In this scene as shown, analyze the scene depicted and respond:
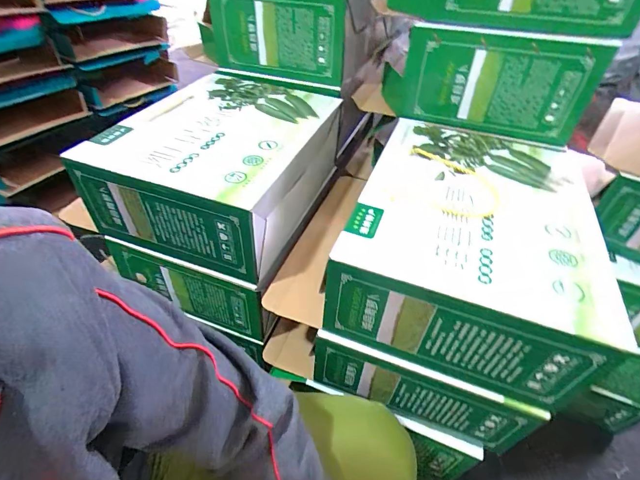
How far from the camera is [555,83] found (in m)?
0.48

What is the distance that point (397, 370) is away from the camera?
421mm

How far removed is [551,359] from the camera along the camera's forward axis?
31.9cm

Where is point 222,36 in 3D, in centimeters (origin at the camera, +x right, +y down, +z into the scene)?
(-18.7, -38.7, 65.8)

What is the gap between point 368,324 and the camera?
15.22 inches

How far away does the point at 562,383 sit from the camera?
1.098 feet

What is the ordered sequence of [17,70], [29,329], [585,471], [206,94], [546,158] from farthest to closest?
[17,70] > [585,471] > [206,94] > [546,158] > [29,329]

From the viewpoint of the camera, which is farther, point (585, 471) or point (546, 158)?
point (585, 471)

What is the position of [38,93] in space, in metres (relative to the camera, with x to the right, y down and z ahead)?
(-0.834, -0.435, 1.024)

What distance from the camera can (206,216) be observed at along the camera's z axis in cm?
40.8

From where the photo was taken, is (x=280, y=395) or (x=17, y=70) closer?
(x=280, y=395)

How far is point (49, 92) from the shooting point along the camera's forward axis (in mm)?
1042

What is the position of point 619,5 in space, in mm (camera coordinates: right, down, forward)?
(370, -290, 427)

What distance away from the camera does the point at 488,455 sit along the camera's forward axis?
0.77m

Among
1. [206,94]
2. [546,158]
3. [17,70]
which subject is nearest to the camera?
[546,158]

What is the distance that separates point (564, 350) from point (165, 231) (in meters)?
0.46

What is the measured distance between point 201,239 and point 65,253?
0.911 ft

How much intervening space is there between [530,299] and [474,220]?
0.11 meters

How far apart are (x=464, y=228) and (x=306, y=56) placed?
0.43 m

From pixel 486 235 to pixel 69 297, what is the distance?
1.219ft

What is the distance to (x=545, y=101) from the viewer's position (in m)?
0.50

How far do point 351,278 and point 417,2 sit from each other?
1.767 feet

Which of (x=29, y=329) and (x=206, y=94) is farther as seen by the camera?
(x=206, y=94)
